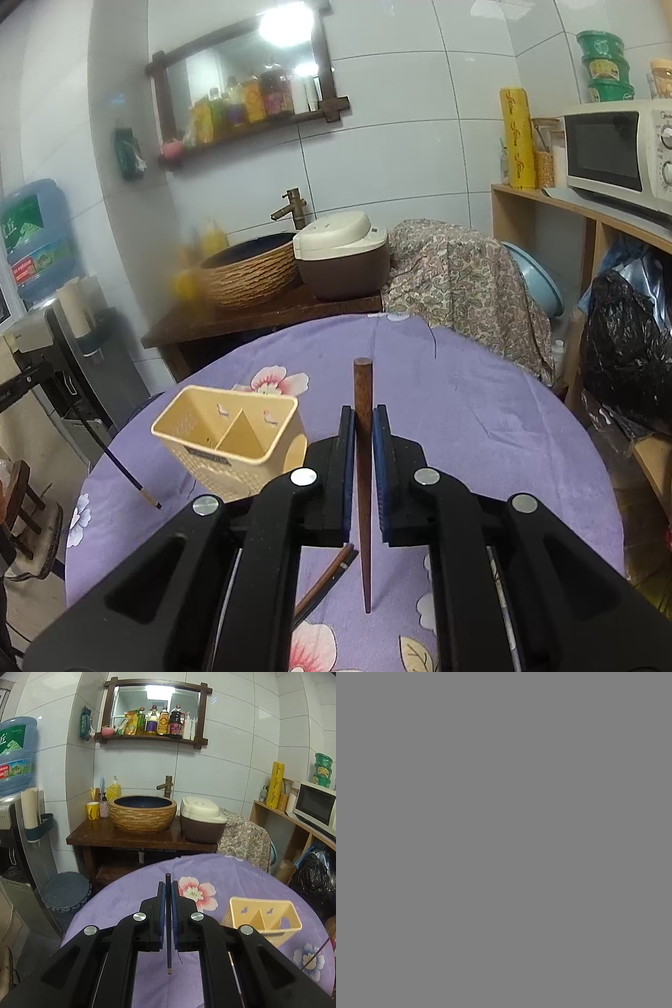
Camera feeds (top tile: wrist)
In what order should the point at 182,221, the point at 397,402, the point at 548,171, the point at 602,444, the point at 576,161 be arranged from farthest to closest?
the point at 182,221 > the point at 548,171 > the point at 576,161 > the point at 602,444 > the point at 397,402

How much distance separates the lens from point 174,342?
36.15 inches

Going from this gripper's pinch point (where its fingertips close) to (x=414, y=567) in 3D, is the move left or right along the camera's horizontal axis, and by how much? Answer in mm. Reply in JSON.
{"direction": "right", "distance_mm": 59}

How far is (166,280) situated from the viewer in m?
1.107

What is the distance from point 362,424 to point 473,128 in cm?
124.7

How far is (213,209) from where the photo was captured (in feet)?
3.783

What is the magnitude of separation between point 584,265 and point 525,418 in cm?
74.7

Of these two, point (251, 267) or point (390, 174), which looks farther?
point (390, 174)

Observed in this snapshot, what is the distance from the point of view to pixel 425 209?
43.63 inches

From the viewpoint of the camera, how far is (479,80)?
81.2cm

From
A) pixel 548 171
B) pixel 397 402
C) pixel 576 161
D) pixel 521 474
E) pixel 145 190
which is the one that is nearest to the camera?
pixel 521 474

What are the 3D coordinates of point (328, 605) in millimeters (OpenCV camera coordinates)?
(-13, 255, 220)

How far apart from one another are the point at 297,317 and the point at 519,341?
2.075 ft

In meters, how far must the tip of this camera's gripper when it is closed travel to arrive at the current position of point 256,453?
0.217

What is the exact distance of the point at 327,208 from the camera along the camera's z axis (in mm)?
1137

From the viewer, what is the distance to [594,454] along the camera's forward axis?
0.873ft

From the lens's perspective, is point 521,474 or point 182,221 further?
point 182,221

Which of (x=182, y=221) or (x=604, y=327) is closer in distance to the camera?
(x=604, y=327)

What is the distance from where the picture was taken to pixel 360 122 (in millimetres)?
959

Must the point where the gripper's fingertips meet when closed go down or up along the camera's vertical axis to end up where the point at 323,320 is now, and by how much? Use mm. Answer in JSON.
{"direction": "up", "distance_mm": 66}

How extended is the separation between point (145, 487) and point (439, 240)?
800 millimetres

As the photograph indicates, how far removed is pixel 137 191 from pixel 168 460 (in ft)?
3.267

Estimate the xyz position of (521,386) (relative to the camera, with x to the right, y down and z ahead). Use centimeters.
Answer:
(26.8, 7.4, 40.0)

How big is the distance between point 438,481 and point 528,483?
300mm

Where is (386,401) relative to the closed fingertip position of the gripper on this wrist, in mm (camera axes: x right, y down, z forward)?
(60, 58, 318)

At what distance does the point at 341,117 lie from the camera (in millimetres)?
955

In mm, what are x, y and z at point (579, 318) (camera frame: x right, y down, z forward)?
(750, -53, 768)
